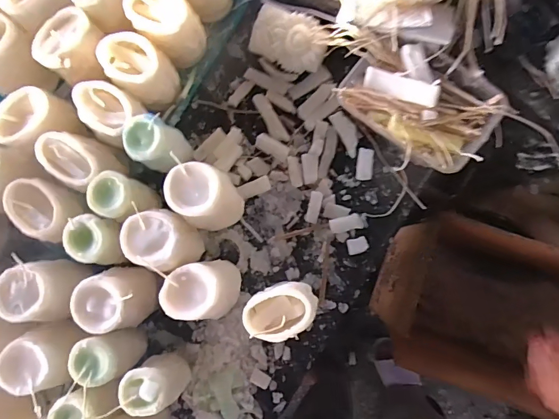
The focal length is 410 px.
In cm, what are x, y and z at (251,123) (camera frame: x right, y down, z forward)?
(-3.8, -11.7, 56.1)

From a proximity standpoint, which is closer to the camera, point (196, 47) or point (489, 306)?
point (196, 47)

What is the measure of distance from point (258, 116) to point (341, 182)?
14.4 cm

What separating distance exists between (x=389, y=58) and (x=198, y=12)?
0.806 ft

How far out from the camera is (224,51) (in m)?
0.567

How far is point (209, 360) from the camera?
20.21 inches

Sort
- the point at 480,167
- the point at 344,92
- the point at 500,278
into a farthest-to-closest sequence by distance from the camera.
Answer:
the point at 480,167
the point at 500,278
the point at 344,92

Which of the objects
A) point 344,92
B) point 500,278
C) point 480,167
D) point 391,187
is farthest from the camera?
point 480,167

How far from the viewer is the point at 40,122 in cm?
49.0

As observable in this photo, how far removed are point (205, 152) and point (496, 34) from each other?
37.6cm

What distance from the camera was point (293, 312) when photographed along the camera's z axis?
0.450 meters

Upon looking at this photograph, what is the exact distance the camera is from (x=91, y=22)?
0.495 m

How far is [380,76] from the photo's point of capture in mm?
478

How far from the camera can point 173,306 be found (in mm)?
434

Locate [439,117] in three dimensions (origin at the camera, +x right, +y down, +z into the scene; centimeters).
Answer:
(18.5, -10.6, 47.5)

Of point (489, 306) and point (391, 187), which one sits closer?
point (391, 187)

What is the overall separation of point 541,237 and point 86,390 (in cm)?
89.8

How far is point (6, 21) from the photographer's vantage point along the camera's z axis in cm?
49.8

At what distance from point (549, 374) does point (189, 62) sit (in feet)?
2.006

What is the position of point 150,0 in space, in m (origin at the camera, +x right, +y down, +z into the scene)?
(-0.149, -0.242, 0.475)

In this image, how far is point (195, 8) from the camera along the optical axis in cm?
51.6

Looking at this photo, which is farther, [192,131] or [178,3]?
[192,131]

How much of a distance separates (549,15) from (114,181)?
0.552 meters
